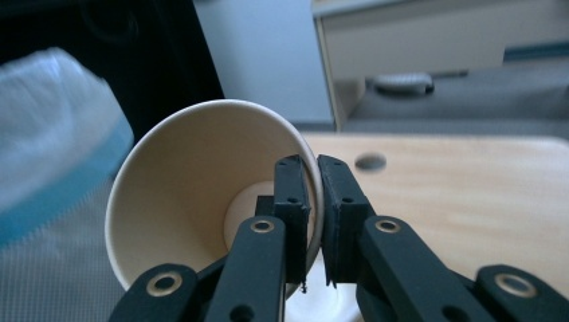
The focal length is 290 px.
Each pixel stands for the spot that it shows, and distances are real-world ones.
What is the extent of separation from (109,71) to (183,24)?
17.61 inches

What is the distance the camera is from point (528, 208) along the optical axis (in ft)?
1.063

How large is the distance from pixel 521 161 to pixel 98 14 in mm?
1717

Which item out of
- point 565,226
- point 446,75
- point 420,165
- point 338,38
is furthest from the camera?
point 446,75

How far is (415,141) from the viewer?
0.484m

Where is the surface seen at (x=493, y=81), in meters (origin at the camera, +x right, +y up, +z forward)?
(1.322, 0.503, 1.827)

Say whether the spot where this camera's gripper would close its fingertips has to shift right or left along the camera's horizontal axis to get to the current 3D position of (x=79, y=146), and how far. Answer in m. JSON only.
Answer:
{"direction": "left", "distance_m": 0.161}

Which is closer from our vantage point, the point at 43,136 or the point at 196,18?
the point at 43,136

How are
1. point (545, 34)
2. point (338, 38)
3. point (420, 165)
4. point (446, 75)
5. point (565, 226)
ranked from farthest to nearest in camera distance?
point (446, 75), point (338, 38), point (545, 34), point (420, 165), point (565, 226)

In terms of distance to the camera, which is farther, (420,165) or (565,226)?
(420,165)

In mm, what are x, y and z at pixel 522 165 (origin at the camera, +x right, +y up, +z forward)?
(313, -7, 380)

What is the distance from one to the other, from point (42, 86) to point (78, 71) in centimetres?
3.6

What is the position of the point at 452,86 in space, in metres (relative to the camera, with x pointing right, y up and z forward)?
(1.113, 0.489, 1.909)

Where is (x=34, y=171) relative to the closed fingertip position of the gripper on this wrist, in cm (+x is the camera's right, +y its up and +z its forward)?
(-17.8, 0.0, 8.3)

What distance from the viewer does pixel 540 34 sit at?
1122 mm

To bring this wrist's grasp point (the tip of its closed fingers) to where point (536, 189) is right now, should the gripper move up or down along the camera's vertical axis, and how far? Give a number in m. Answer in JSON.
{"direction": "down", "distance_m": 0.028}

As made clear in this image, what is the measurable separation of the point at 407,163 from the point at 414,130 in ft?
4.204

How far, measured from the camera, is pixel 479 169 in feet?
1.290

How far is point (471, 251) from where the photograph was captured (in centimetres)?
30.0

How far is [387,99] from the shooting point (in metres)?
1.981

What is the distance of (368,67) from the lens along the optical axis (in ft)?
4.935

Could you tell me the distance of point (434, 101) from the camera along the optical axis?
180.8cm

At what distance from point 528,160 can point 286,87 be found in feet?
4.955

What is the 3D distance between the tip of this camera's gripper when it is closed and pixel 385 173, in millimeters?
355

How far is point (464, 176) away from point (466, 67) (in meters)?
1.164

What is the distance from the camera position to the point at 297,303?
29.9 centimetres

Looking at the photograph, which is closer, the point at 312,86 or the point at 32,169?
the point at 32,169
